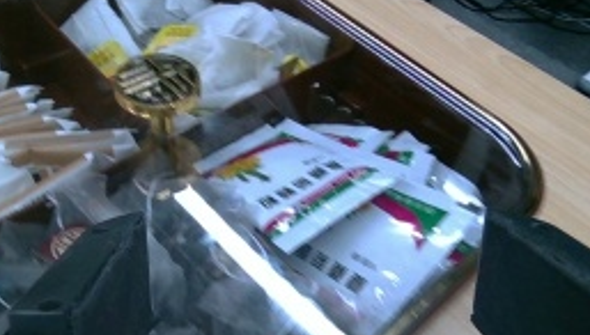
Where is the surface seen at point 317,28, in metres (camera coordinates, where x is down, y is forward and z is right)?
(-0.079, 0.293, 0.013)

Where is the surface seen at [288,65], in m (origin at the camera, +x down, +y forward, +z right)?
(-0.057, 0.286, -0.004)

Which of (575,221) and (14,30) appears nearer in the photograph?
(14,30)

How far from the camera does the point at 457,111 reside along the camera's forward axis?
0.25 metres

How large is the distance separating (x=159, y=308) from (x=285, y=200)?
65 mm

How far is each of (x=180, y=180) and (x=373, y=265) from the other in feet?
0.27

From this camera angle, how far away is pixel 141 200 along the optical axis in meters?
0.19

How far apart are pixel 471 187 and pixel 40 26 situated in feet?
0.80

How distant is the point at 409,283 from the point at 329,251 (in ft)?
0.11

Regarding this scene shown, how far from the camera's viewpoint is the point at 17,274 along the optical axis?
0.16 m

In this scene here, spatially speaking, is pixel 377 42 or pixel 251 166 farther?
pixel 377 42

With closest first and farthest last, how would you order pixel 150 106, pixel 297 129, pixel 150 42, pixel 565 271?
pixel 565 271
pixel 150 106
pixel 297 129
pixel 150 42

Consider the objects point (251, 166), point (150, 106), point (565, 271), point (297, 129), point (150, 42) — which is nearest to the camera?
point (565, 271)

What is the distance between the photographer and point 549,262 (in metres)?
0.08

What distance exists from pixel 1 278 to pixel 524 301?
158mm

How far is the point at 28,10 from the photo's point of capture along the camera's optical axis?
0.26 meters

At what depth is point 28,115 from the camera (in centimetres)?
23.0

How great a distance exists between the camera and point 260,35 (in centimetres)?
28.2

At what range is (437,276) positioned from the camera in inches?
7.46

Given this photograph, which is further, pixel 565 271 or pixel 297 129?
pixel 297 129

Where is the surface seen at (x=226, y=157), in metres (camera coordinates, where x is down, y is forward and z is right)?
(-0.005, 0.237, -0.033)

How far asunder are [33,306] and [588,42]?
1.90 metres

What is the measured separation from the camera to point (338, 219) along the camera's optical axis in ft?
0.70
